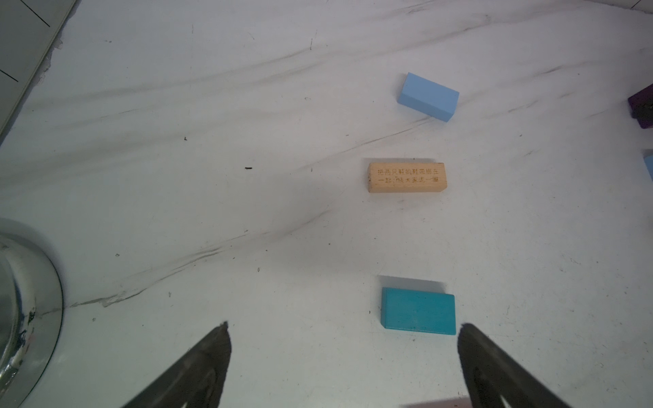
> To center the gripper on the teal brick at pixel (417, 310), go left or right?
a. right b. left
a
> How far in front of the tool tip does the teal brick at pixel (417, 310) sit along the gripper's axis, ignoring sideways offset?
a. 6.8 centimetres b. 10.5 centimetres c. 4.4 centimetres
a
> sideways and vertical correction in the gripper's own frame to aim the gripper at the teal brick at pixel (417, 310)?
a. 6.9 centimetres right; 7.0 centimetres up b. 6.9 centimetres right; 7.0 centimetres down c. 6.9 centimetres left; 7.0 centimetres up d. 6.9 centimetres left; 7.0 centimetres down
b
